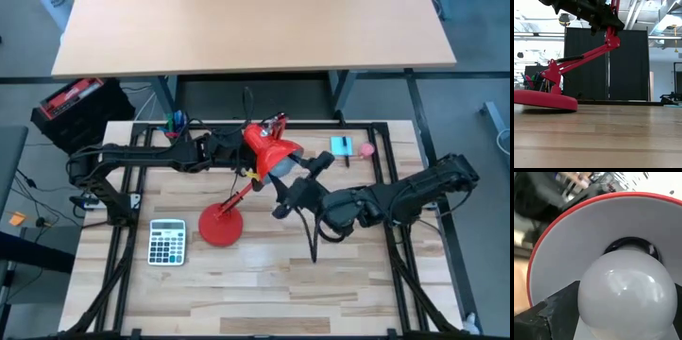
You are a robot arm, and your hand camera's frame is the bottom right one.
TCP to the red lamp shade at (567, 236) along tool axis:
1.4 cm
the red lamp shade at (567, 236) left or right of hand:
left
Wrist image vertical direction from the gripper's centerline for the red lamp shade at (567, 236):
up
